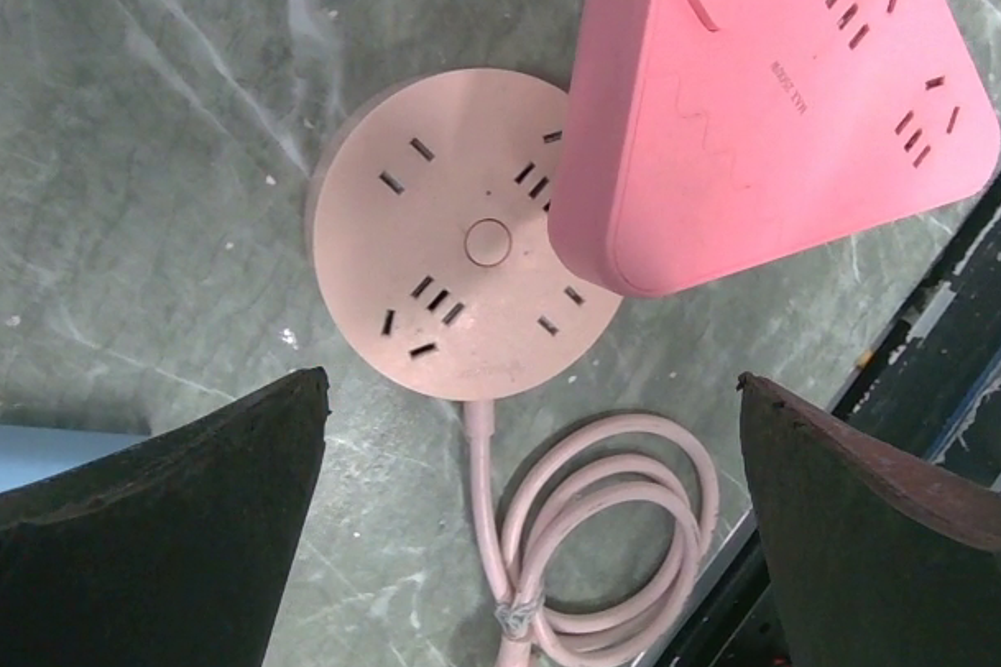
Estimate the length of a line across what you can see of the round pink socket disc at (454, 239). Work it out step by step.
Real size ≈ 9.8 cm
Endpoints: (414, 83), (496, 397)
Size in pixels = √((496 - 414)² + (397 - 83)²) = 325 px
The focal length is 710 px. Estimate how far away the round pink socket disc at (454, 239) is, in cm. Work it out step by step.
Depth = focal length · real size / size in pixels = 710 · 9.8 / 325 = 21.4 cm
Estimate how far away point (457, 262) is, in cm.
21.0
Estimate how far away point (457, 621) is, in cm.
27.8
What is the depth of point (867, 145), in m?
0.18
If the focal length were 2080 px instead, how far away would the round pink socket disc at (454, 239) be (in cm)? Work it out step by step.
Depth = focal length · real size / size in pixels = 2080 · 9.8 / 325 = 62.7 cm
